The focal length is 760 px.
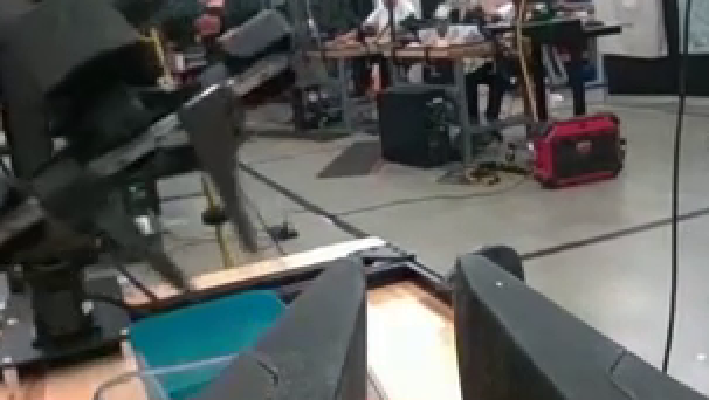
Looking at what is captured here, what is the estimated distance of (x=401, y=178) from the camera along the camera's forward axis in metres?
4.445

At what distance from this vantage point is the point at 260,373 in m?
0.071

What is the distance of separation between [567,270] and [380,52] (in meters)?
2.513

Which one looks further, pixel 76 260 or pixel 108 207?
pixel 76 260

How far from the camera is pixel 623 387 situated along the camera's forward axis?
0.227 ft

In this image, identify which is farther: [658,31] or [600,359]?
[658,31]

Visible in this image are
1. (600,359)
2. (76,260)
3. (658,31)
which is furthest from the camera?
(658,31)

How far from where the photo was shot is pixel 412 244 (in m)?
3.295

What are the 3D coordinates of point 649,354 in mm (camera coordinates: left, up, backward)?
(-850, -443, -2226)

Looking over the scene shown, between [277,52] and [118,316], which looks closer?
[277,52]

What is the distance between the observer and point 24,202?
0.351m

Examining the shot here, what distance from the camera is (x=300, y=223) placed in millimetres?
3743

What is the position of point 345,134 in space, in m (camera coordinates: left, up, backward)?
(0.072, 0.489, -5.625)

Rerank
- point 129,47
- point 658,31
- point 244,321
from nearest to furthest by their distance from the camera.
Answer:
1. point 129,47
2. point 244,321
3. point 658,31

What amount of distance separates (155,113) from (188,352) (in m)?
0.313

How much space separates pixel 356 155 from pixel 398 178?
0.774 m

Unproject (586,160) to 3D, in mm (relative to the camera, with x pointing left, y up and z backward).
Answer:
(-1228, 214, -4046)

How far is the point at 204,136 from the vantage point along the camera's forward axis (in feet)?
1.163

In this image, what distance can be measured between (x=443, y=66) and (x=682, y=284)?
2434mm

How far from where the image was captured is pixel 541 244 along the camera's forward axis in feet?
10.343

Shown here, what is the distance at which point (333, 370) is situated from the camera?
73 mm

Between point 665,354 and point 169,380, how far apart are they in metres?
1.919

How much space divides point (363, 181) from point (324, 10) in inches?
62.44
